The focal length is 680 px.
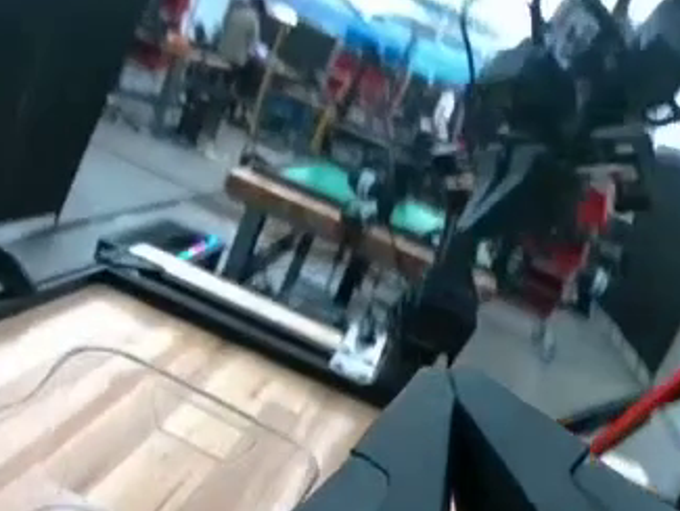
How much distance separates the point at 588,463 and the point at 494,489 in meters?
0.011

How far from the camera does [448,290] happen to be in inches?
28.68

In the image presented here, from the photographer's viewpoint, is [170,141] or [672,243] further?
[170,141]

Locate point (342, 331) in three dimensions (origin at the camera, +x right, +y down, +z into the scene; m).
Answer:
(0.005, 0.105, 0.933)

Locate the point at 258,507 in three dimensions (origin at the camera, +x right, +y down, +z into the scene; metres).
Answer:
(-0.062, 0.195, 0.522)

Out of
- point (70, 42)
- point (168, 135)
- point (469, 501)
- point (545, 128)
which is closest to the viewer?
point (469, 501)

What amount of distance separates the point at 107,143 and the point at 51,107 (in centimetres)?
234.7

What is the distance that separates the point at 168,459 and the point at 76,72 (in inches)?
121.01

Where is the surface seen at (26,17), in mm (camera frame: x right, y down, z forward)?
(-1292, -981, 2943)

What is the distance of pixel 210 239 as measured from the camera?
90.47 inches

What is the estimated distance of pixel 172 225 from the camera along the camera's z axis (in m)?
2.357

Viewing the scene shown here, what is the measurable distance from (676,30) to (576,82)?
7.1 centimetres

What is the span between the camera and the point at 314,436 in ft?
2.153

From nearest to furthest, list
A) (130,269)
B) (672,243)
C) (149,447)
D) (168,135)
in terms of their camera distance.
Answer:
(149,447)
(130,269)
(672,243)
(168,135)

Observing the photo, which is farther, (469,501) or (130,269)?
(130,269)

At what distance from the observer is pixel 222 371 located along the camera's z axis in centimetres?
71.5

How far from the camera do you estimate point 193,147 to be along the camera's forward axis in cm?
563.5

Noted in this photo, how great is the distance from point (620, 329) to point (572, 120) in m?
4.944

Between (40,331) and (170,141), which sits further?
(170,141)

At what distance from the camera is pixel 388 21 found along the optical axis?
505.4cm

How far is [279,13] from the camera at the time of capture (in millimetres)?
5212

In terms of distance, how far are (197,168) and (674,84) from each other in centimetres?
541.3

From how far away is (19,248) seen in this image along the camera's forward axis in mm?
3149
